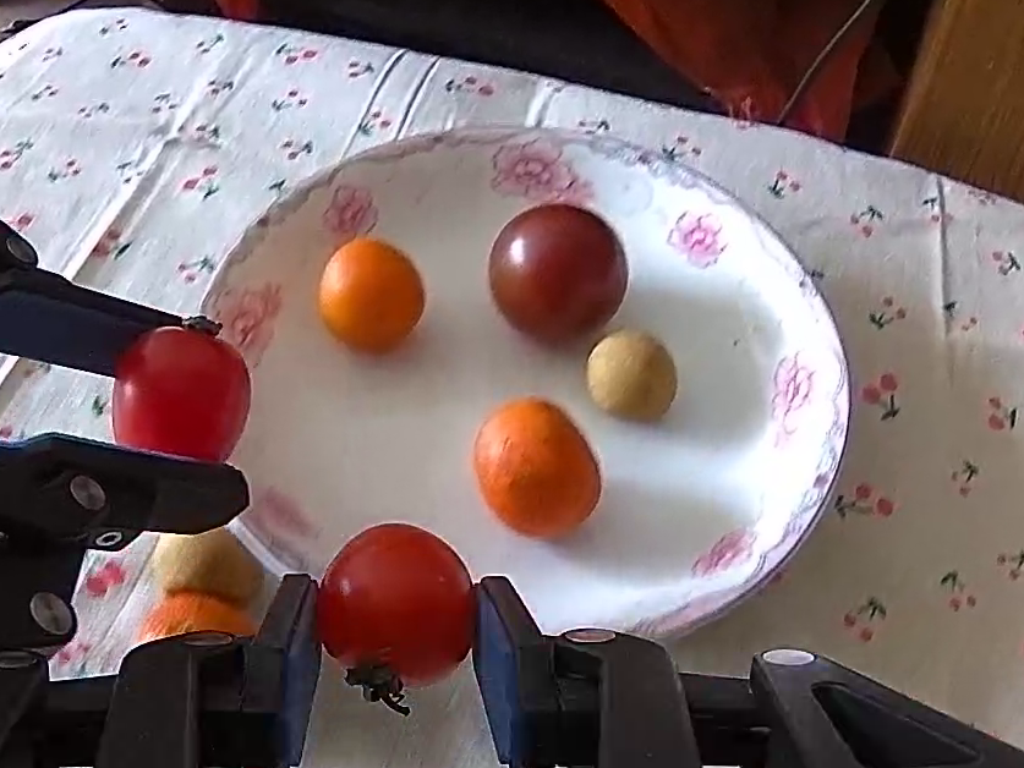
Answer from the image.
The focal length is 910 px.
Question: Sliding a ruler held flat across the picture from its bottom edge upward, which of the round red tomato located at (396, 596) or the dark red tomato located at (179, 380) does the ruler reach first?
Answer: the round red tomato

Question: Of the dark red tomato located at (179, 380) or the small tan round fruit located at (634, 380), which one would someone be wrong to call the one on the right in this photo?
Answer: the dark red tomato

Question: If you rotated this photo by 180 degrees, would the dark red tomato located at (179, 380) be the higher of the two, compared with the round red tomato located at (396, 596)?
Answer: no

Question: After a left-right flip of the image, is the dark red tomato located at (179, 380) to the right or left of the round red tomato located at (396, 596)?
Answer: right

Question: After a 90-degree clockwise rotation of the image, is the round red tomato located at (396, 596) positioned above or below the small tan round fruit located at (634, 380)?
Answer: above

